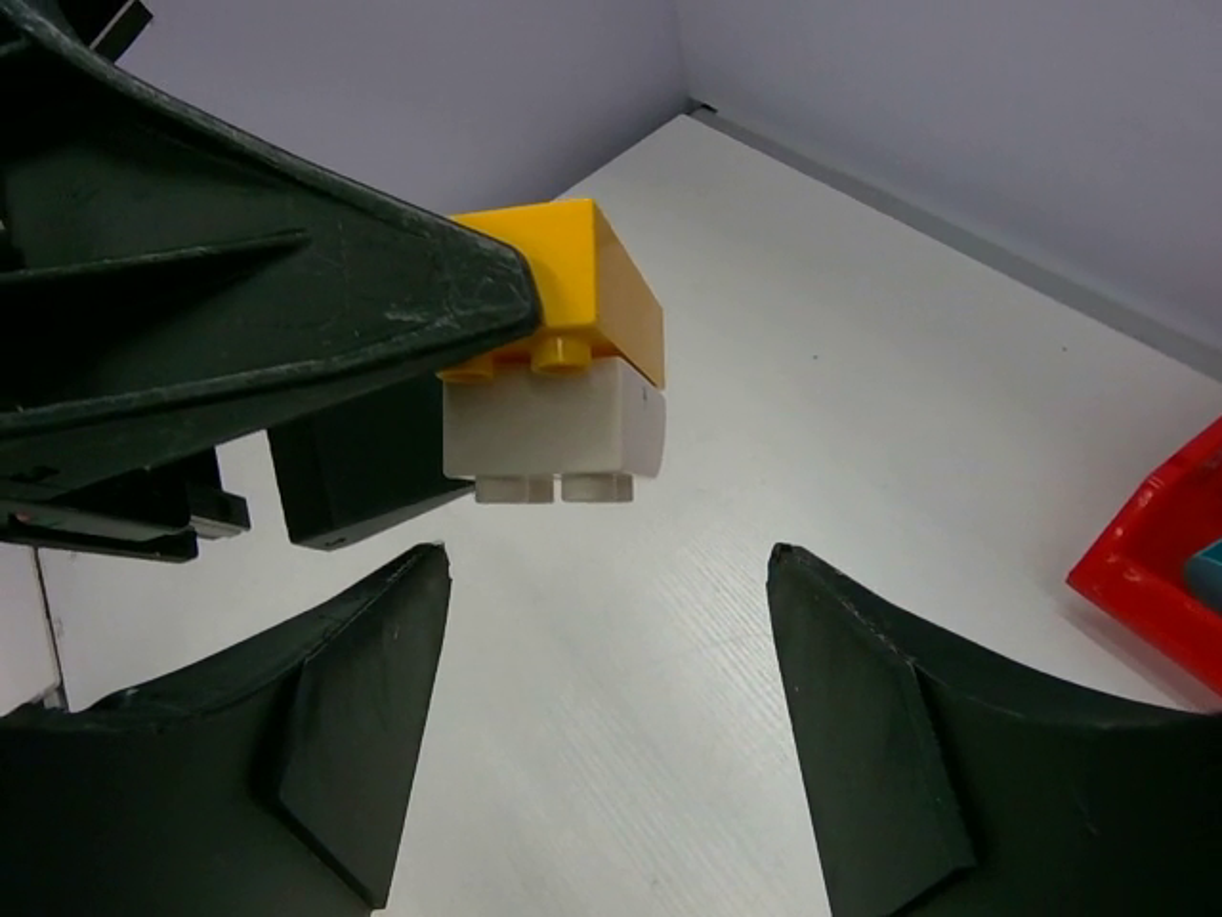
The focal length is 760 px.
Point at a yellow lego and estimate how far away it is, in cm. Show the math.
Position in the image: (600, 306)
Edges: (551, 374), (556, 202)
Size in the image = √((556 - 551)² + (374 - 202)²) = 172 px
True size ≈ 2.5 cm
Depth = focal length × true size / size in the image = 760 × 2.5 / 172 = 11.0 cm
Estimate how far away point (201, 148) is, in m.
0.11
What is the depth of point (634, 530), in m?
0.48
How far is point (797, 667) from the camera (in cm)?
12.6
